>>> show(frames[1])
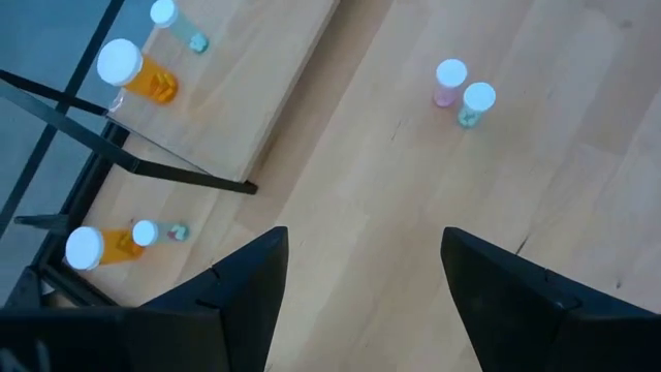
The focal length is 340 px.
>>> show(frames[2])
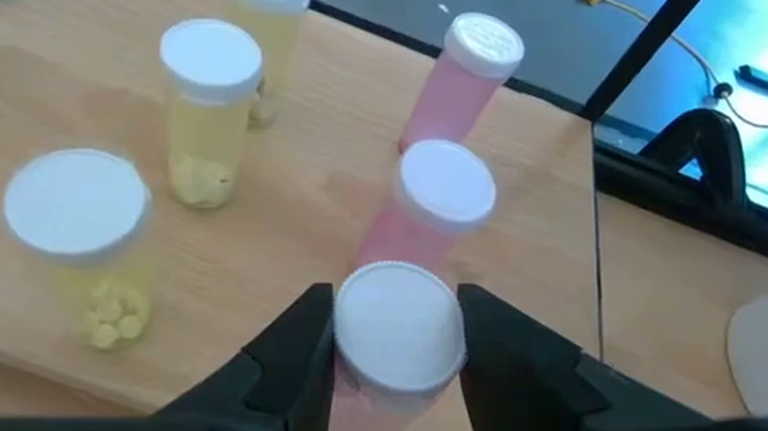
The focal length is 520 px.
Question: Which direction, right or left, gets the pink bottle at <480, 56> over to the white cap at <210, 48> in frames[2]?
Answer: left

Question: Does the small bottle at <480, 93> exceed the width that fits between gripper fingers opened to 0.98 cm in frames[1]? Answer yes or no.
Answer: Yes

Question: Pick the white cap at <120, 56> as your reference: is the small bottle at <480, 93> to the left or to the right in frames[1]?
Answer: right

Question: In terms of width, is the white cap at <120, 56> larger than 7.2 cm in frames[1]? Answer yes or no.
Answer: No

